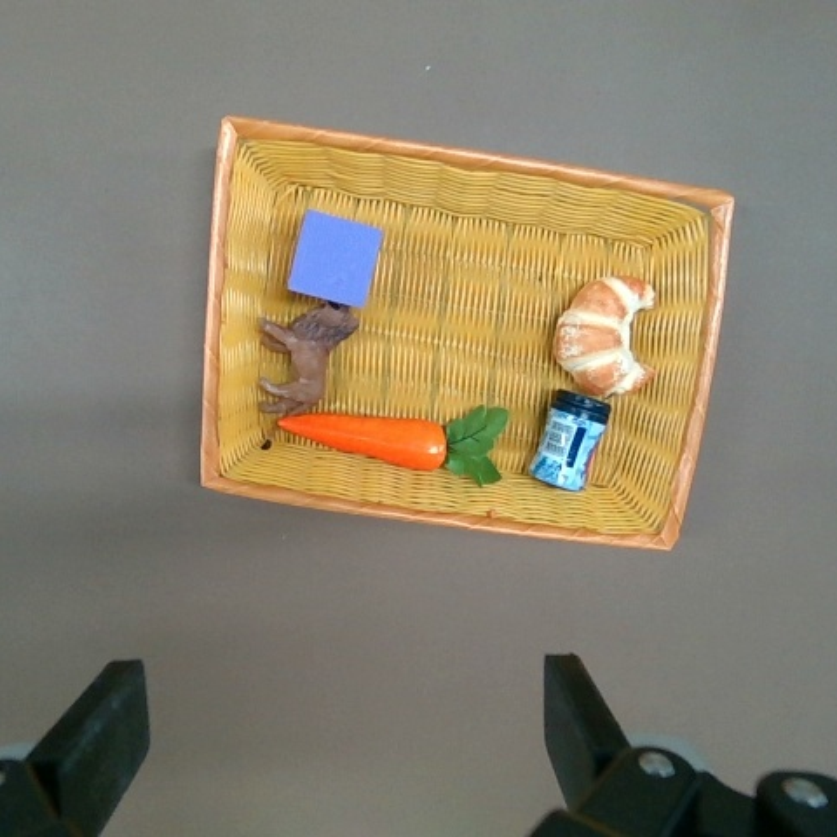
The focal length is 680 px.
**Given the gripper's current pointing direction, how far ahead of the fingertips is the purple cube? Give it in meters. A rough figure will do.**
approx. 0.36 metres

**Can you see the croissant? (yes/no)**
yes

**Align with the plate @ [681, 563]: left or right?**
no plate in view

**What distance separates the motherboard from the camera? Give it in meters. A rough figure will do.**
not in view

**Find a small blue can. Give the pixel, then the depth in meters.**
[571, 440], 0.55 metres

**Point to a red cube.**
red cube not found

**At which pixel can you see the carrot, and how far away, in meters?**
[370, 438], 0.57 metres

